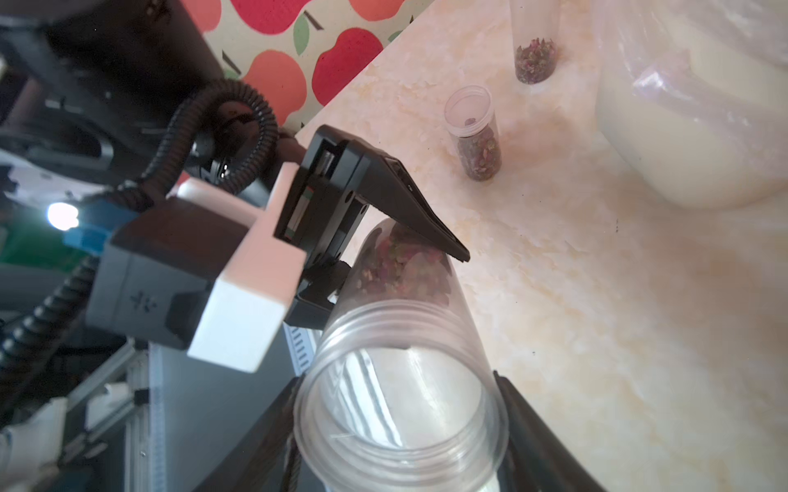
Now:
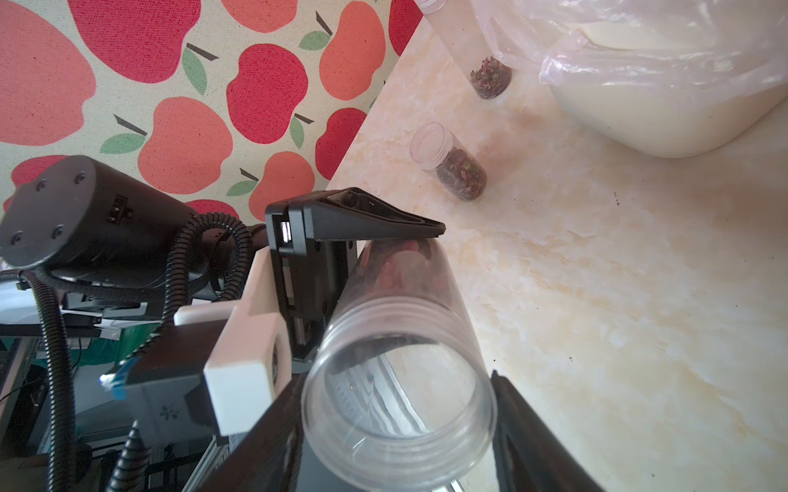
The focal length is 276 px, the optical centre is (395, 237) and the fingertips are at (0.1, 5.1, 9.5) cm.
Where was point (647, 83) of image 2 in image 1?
[732, 134]
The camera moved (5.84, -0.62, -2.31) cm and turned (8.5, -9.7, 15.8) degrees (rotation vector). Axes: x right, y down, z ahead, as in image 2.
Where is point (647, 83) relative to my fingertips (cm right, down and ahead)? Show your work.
In image 1: (732, 134)
Lens distortion: small
Corrected for the turn = (732, 134) rotated by (-8.5, 9.7, -15.8) degrees = (795, 52)
Parallax in x = 795 - 647 = 148 px
Pixels from centre = 795 - 395 = 400 px
Depth = (focal length × move right - pixels from centre × move ahead) / parallax = (276 × 5.84 - 400 × (-2.31)) / 148 = (1611.84 - (-924)) / 148 = 2535.84 / 148 = 17.1 cm
Right of the camera ≈ 15.6 cm
Down from the camera ≈ -9.0 cm
From the fingertips = (right, down, depth) - fingertips = (15.6, -9.0, 17.1) - (0.1, 5.1, 9.5) = (15.5, -14.1, 7.6) cm
Would the fingertips close on that exact spot? no
